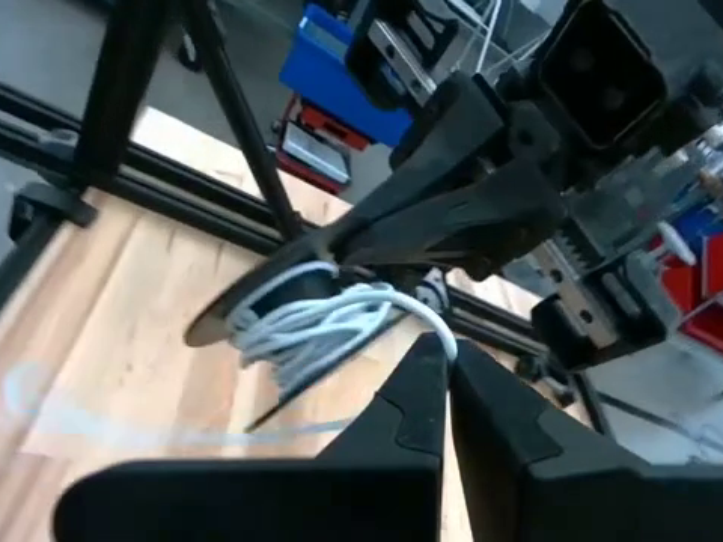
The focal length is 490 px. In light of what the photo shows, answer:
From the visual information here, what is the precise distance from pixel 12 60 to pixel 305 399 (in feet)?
5.873

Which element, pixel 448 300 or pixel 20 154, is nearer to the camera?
pixel 20 154

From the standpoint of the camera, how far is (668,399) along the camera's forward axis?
8.872ft

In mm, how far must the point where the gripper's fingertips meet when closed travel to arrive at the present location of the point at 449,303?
571

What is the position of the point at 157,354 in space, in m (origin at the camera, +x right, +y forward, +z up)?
(-0.172, 0.427, -0.071)

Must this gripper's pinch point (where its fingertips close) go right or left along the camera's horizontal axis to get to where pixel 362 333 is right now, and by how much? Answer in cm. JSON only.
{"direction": "left", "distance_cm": 1.9}

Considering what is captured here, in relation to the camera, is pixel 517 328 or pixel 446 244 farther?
pixel 517 328

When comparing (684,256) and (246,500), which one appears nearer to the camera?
(246,500)

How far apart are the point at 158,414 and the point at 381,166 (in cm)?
226.4

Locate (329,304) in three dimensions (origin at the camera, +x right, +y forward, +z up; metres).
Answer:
(-0.009, 0.135, -0.009)

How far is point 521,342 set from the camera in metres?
0.719

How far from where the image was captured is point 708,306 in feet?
8.682

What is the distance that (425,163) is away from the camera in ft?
0.555

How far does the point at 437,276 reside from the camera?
0.641 meters

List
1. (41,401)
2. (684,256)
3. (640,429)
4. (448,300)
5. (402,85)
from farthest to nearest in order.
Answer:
1. (640,429)
2. (684,256)
3. (448,300)
4. (41,401)
5. (402,85)

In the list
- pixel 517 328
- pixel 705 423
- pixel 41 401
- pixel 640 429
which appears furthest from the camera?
pixel 705 423

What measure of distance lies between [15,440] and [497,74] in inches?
14.54

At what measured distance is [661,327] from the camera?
17.2 centimetres

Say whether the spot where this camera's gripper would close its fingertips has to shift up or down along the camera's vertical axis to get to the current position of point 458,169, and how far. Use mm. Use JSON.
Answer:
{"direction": "up", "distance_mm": 56}

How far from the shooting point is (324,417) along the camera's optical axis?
0.471 m

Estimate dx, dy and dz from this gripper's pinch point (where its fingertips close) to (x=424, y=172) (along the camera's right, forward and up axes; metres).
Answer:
(0.002, 0.060, 0.053)

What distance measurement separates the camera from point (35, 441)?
0.341 metres

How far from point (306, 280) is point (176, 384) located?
12.58 inches

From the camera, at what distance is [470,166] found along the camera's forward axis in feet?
0.583

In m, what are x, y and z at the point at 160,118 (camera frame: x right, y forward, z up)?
(-0.255, 0.643, 0.195)

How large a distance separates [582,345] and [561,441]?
157mm

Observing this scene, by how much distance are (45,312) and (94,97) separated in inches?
7.52
